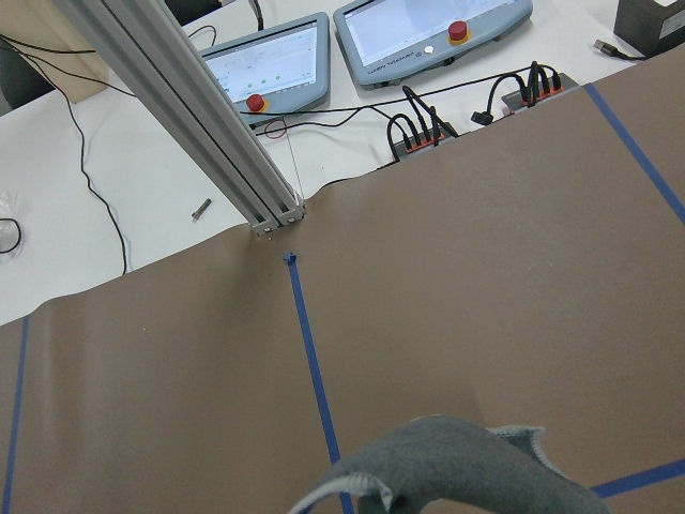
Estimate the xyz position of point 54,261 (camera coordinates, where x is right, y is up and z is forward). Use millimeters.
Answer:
(-522, -11, 891)

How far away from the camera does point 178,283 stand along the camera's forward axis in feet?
2.111

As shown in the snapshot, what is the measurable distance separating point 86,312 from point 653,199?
69.6 cm

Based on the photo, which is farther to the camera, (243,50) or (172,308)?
(243,50)

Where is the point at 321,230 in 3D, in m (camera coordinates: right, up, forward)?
(-0.027, 0.031, 0.609)

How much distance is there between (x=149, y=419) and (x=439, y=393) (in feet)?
1.083

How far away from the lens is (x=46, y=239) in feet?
3.042

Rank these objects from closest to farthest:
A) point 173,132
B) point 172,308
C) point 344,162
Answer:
1. point 173,132
2. point 172,308
3. point 344,162

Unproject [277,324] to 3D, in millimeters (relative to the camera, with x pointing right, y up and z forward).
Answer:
(-76, -80, 568)

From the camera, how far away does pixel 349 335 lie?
1.750 ft

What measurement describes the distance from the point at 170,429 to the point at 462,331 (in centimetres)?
33.7

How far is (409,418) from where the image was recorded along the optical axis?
47.5cm

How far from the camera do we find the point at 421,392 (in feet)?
1.583

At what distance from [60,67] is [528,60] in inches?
36.22

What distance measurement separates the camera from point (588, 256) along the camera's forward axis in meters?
0.493

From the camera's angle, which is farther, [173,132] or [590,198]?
[590,198]

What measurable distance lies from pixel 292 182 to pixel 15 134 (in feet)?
2.498

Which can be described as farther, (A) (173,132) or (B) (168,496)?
(B) (168,496)

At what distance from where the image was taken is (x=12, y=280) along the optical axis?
2.970 feet

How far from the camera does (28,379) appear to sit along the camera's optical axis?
647 mm

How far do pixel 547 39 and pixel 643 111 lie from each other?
0.287 m

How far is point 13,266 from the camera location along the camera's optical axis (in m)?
0.922

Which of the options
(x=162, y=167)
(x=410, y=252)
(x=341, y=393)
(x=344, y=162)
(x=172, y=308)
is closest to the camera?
(x=341, y=393)
